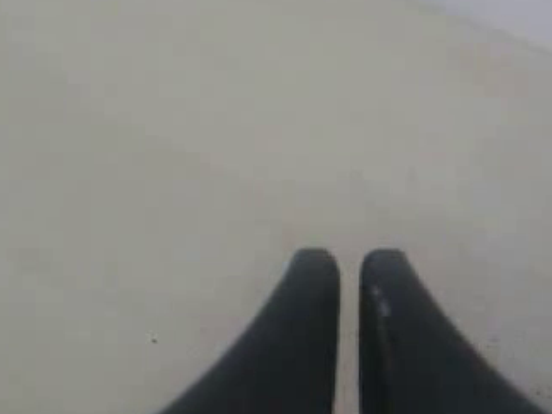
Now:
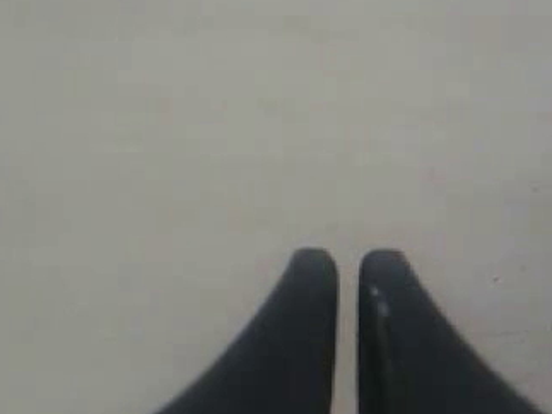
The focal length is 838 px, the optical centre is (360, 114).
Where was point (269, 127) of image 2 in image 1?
[212, 79]
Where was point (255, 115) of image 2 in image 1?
[202, 63]
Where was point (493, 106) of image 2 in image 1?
[429, 133]
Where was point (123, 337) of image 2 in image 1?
[10, 239]
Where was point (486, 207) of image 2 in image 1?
[397, 226]
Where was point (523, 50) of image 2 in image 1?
[471, 90]
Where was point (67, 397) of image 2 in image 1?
out of view
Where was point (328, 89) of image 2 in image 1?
[280, 63]
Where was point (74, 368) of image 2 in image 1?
out of view
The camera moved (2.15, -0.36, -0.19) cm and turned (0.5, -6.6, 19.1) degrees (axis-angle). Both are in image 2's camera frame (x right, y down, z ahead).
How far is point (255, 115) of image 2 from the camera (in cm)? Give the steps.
Same point in image 1: (202, 63)
Lens distortion: small
With the camera's turn undone = (202, 63) rotated by (-0.5, 6.6, -19.1) degrees = (292, 109)
Disparity in x = 292 - 255 = 37 px
Pixels from centre = 292 - 360 = -68 px
Depth = (focal length * move right - pixels from centre * move ahead) / disparity = (838 * 2.15 - (-68) * (-0.19)) / 37 = (1801.7 - 12.92) / 37 = 1788.78 / 37 = 48.3 cm
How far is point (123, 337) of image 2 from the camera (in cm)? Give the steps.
Same point in image 1: (10, 239)
Lens distortion: small
With the camera's turn undone = (10, 239) rotated by (-0.5, 6.6, -19.1) degrees = (175, 330)
Disparity in x = 175 - 123 = 52 px
Pixels from centre = 175 - 360 = -185 px
Depth = (focal length * move right - pixels from centre * move ahead) / disparity = (838 * 2.15 - (-185) * (-0.19)) / 52 = (1801.7 - 35.15) / 52 = 1766.55 / 52 = 34.0 cm
